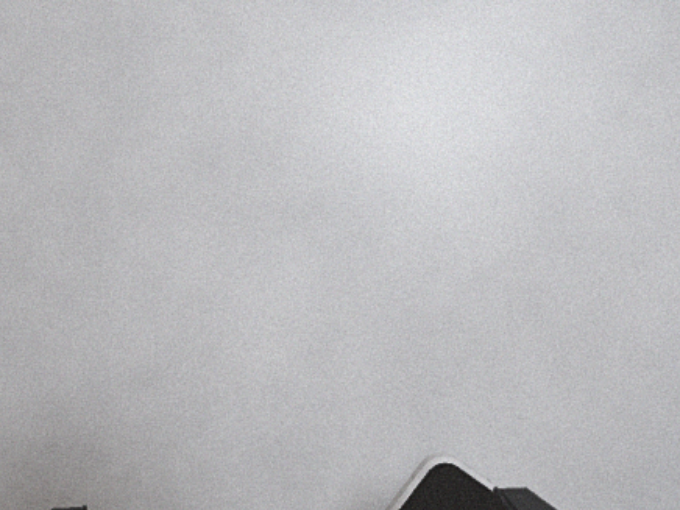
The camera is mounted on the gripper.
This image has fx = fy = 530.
| gripper move toward the surface at <570, 92> | Right: 123 mm, up: 104 mm, forward: 114 mm |
| the surface at <287, 251> from gripper fingertips | 117 mm |
